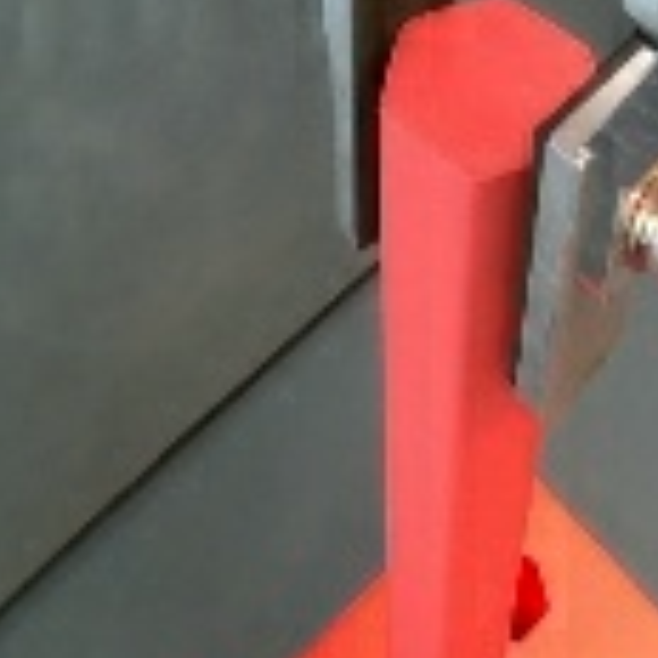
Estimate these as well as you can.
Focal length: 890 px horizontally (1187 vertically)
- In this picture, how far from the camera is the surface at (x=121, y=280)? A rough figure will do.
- 46 centimetres.
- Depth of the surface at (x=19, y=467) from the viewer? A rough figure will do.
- 43 centimetres.
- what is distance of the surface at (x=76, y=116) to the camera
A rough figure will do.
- 45 centimetres.
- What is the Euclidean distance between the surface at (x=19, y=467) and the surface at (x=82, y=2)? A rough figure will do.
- 17 centimetres.
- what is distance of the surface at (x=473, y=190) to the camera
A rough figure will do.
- 12 centimetres.
